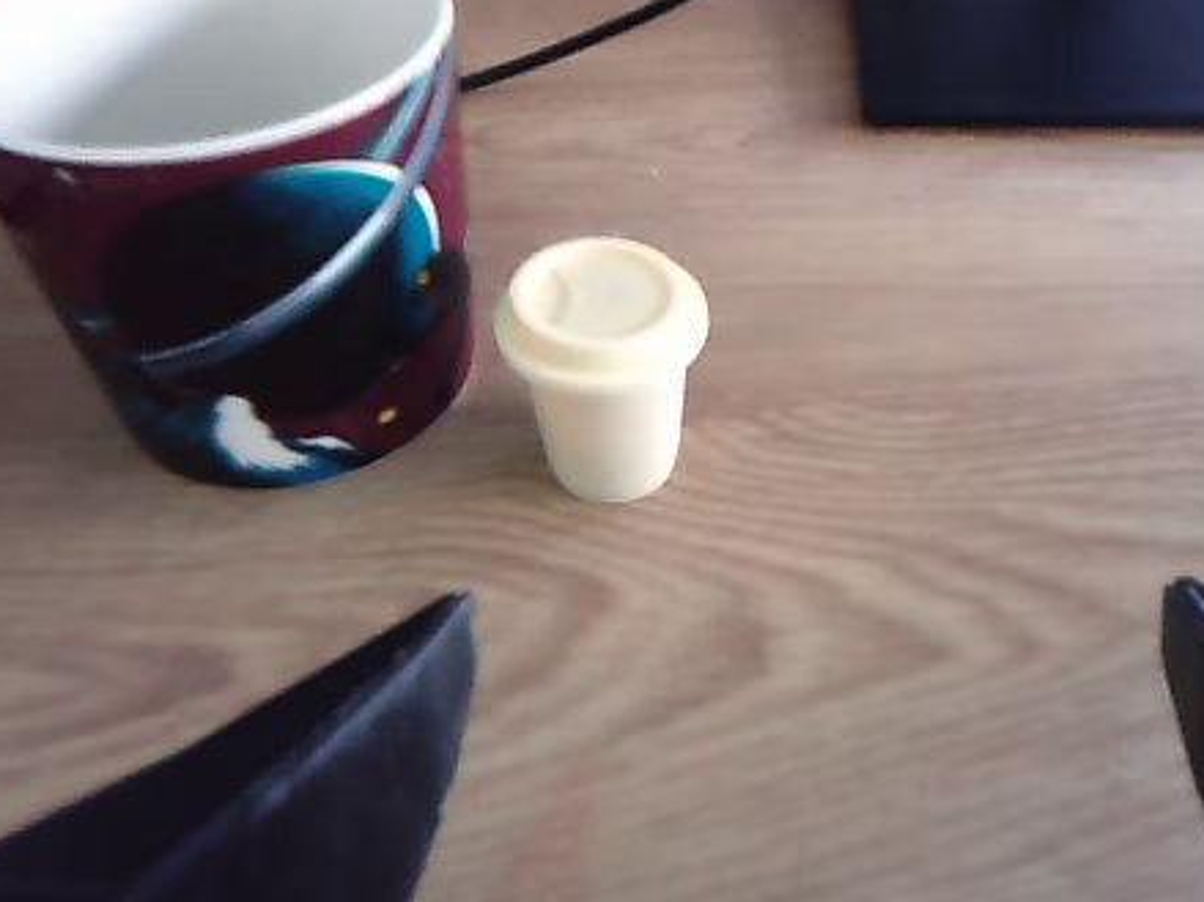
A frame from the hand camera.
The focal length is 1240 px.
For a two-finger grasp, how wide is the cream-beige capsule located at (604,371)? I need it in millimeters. Around 33 mm.
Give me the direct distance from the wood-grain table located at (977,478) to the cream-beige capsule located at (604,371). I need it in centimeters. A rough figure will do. Around 8 cm.
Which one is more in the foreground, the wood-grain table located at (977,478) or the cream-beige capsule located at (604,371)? The cream-beige capsule.
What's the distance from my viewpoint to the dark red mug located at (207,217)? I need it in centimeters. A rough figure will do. Around 19 cm.
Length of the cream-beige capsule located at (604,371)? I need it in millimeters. Around 48 mm.
